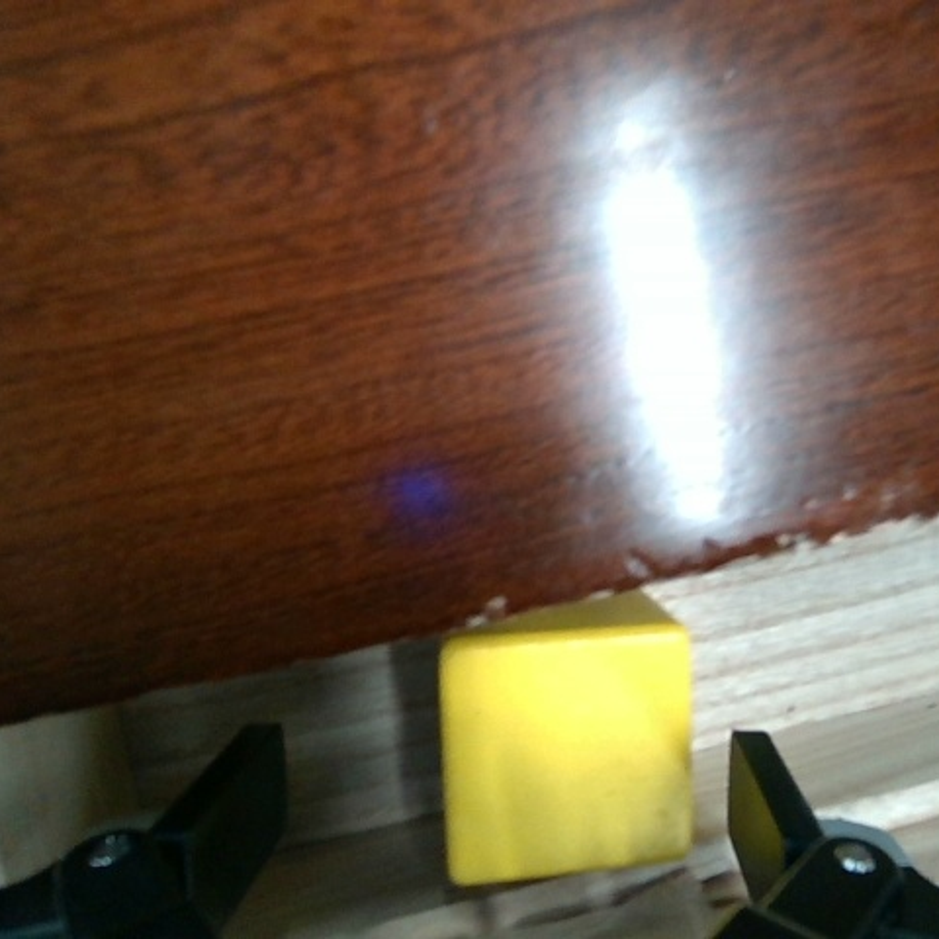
### Which way must you shift to be aligned with the yellow block: left or right?
Right

### Would you say the end effector should go up or down, in its camera view, to point directly at the yellow block?
Up

### Camera-to-yellow block range? Report lengths in cm.
14cm

